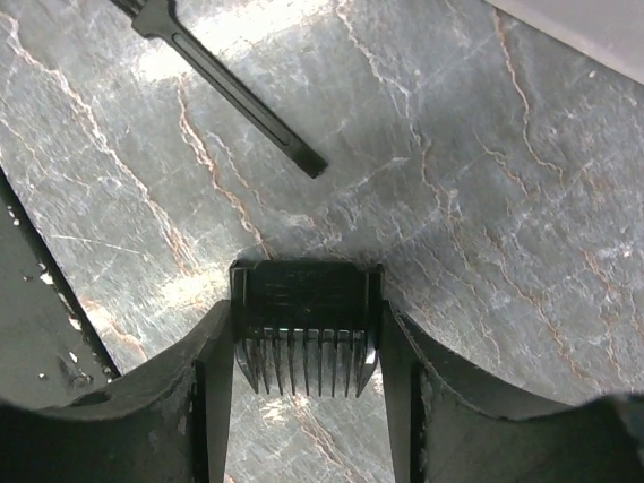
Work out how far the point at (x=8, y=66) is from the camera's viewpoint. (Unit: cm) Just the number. 13.2
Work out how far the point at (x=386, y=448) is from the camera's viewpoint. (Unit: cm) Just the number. 16.9
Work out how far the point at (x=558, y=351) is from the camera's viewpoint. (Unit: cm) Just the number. 15.4
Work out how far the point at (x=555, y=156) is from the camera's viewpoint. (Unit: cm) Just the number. 13.5
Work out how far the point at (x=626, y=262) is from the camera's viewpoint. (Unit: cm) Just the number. 14.4
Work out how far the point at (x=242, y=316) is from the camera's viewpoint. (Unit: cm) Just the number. 14.0
